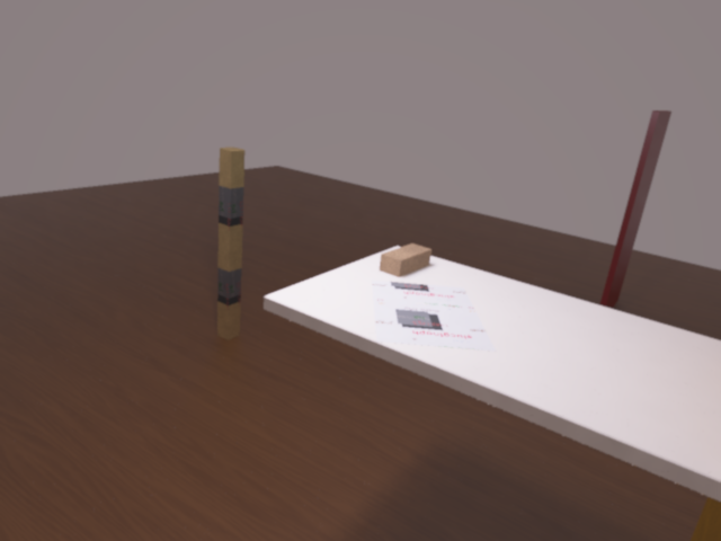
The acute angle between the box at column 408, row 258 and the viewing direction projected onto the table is 35°.
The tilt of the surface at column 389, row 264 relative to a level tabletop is 89°.
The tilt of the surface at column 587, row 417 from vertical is 90°.
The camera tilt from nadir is 70°.
